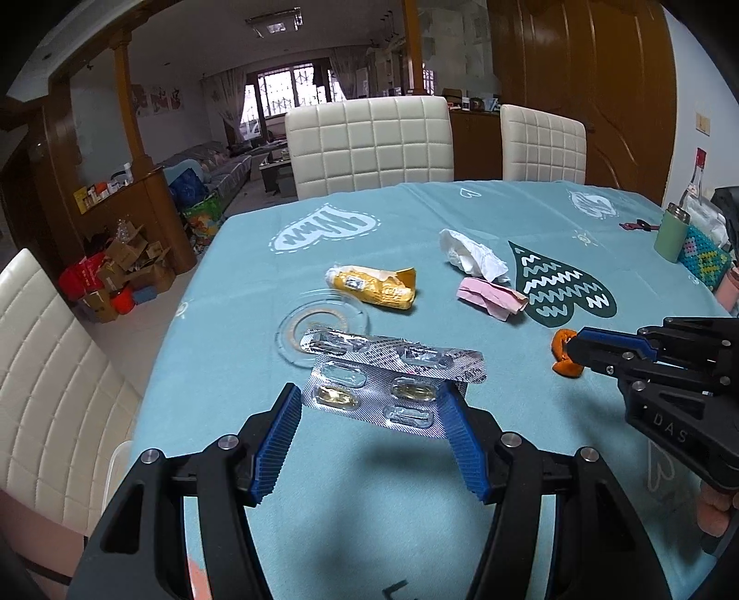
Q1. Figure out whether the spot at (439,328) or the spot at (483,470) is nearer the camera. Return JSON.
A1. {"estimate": "spot at (483,470)"}

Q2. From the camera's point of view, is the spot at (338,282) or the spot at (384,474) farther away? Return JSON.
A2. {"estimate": "spot at (338,282)"}

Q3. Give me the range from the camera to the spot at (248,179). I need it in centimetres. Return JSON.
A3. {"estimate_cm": 369.7}

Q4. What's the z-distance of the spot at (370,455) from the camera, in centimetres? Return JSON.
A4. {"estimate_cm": 16.8}

